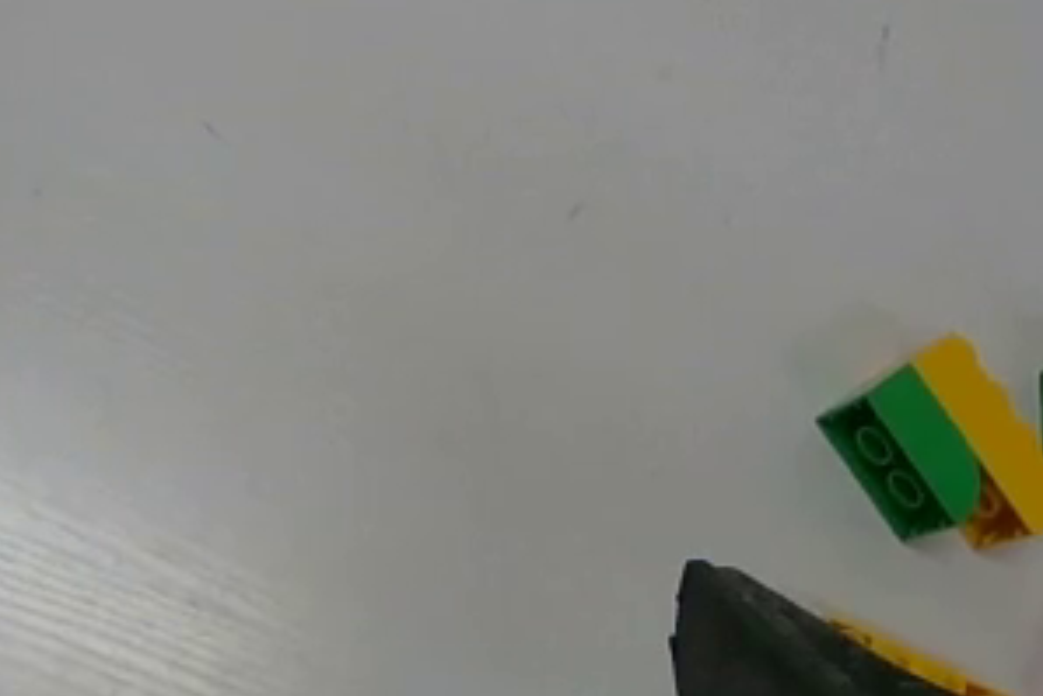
The green brick at pixel [904, 456] narrower than 3 cm?
No
camera fixed. does the green brick at pixel [904, 456] move left or right to get centred horizontally?
left
